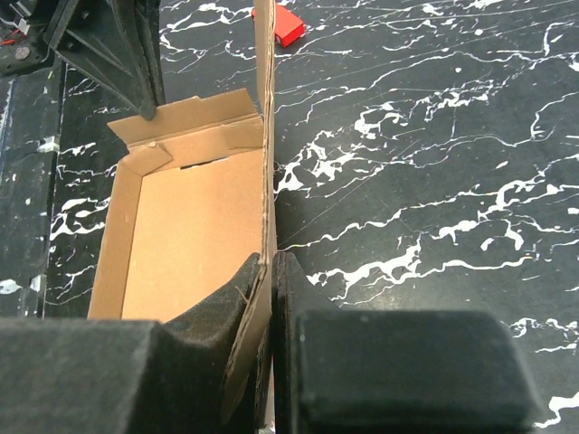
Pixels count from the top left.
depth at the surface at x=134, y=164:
316 mm
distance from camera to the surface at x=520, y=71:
311 mm
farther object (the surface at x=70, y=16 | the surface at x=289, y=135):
The surface at x=289, y=135
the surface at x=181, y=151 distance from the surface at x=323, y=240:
148 mm
